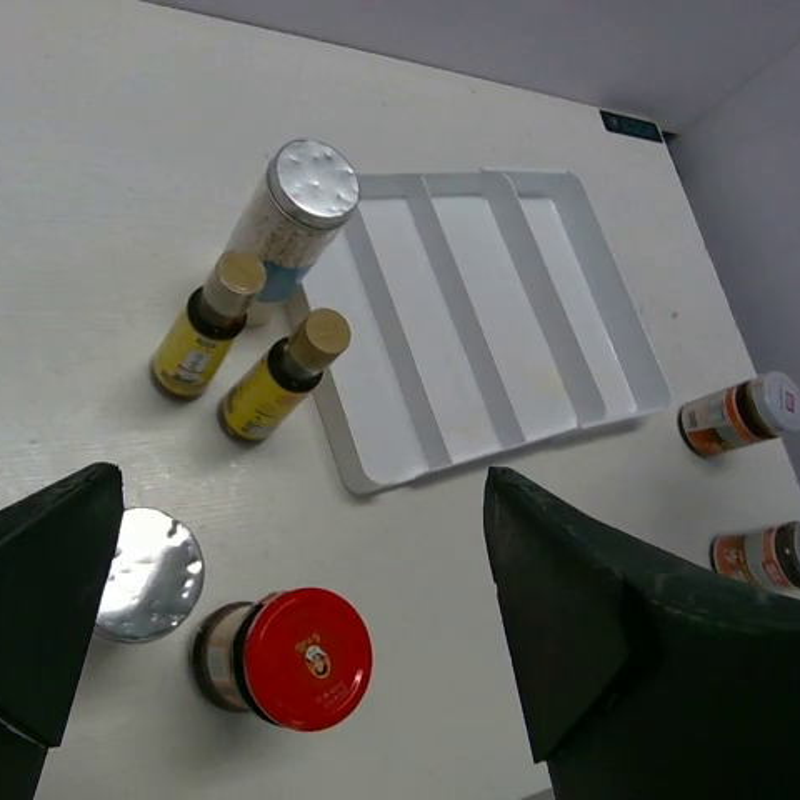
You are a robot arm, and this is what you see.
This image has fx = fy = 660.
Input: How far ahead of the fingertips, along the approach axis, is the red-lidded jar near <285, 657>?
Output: 22 mm forward.
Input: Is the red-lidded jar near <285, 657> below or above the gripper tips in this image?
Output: The red-lidded jar near <285, 657> appears below the gripper tips in the image.
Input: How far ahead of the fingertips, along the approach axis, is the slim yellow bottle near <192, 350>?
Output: 198 mm forward.
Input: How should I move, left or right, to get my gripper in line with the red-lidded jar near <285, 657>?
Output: For the red-lidded jar near <285, 657>, it's left.
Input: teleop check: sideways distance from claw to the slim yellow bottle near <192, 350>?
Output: It's 76 mm left.
